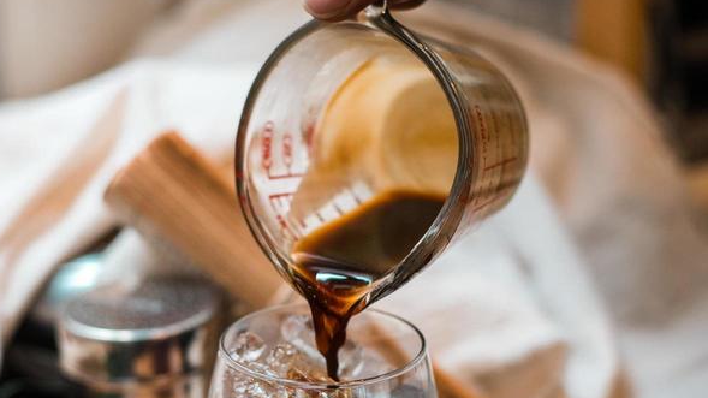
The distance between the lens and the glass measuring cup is 66.7 centimeters.
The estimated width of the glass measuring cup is 8.3 centimeters.
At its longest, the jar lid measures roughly 5.8 centimeters.
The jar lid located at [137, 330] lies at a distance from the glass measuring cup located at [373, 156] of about 11.2 centimeters.
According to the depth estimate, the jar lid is 71.7 centimeters from the camera.
